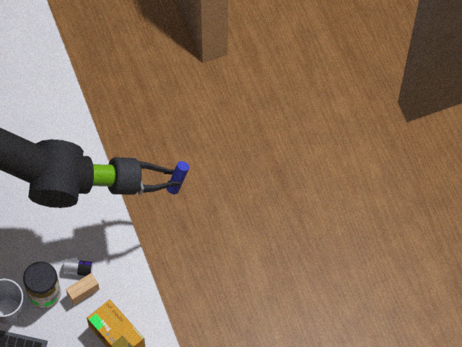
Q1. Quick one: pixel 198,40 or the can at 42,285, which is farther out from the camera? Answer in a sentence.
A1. Pixel 198,40 is the more distant one.

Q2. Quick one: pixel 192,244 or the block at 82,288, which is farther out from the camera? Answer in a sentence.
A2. Pixel 192,244 is the more distant one.

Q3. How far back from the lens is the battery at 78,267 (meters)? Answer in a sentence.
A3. It's roughly 4.14 m from the lens.

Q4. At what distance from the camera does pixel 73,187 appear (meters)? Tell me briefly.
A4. 3.90 m from the camera.

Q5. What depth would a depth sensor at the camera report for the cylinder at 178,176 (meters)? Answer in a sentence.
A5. The camera is 4.03 m from the cylinder at 178,176.

